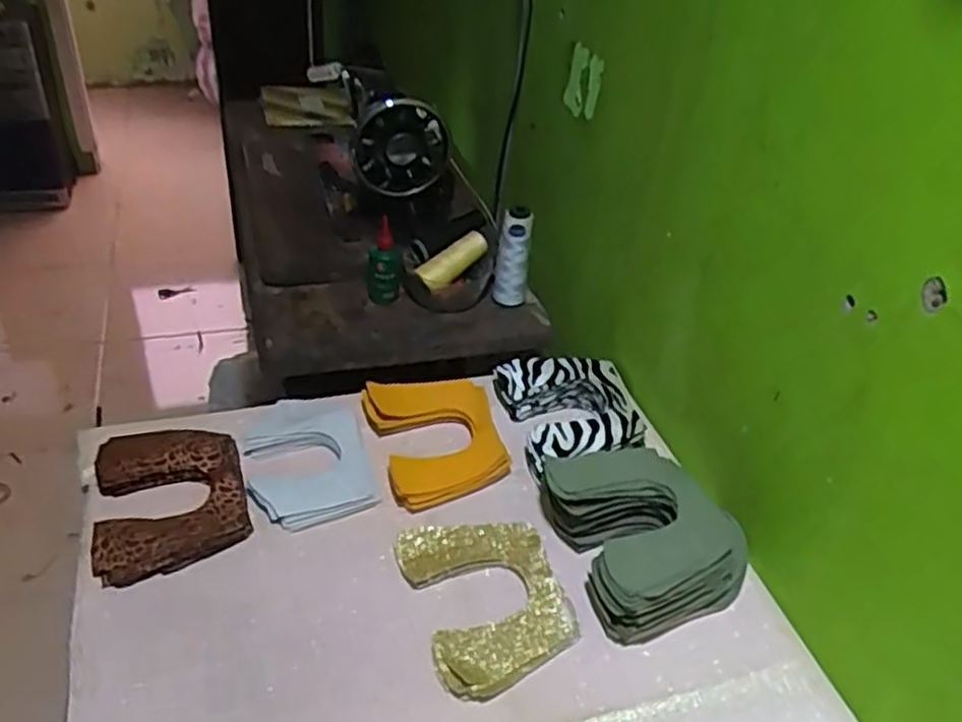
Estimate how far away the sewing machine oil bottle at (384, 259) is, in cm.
103.3
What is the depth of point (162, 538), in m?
0.73
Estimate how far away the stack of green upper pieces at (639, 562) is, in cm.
72.9
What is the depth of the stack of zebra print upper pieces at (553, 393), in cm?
86.0
